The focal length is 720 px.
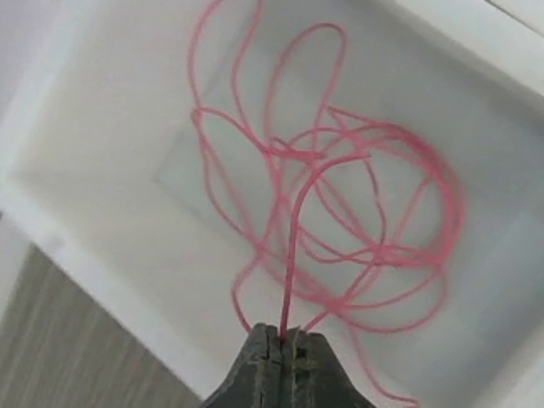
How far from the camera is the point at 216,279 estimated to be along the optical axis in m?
0.243

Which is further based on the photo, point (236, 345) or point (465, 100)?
point (465, 100)

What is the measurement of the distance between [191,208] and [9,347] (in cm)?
11.8

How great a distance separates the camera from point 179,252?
9.58 inches

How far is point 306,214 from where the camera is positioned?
0.255 metres

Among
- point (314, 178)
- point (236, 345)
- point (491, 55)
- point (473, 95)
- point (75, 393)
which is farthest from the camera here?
point (75, 393)

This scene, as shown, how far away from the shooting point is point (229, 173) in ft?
0.876

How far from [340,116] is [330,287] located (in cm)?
5.9

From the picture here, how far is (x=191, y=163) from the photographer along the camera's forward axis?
0.272 metres

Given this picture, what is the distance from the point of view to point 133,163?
24.6 cm

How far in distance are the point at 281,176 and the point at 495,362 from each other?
0.098m

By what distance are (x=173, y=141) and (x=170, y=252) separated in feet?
0.142

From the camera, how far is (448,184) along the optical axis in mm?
234

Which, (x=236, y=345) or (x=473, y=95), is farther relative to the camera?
(x=473, y=95)

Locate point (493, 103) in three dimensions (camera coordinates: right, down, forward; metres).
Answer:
(0.071, -0.032, 0.227)

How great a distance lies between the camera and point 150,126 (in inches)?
9.51

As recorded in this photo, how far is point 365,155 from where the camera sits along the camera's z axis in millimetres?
245

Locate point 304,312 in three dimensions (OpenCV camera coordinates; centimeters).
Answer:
(1.2, 3.9, 25.5)

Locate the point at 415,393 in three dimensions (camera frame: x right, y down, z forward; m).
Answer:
(0.049, 0.065, 0.241)

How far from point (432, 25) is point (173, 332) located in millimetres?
105

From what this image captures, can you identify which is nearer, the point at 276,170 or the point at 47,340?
the point at 276,170

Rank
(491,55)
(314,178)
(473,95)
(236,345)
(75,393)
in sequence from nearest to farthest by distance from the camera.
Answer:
1. (491,55)
2. (236,345)
3. (473,95)
4. (314,178)
5. (75,393)

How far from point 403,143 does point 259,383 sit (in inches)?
5.84
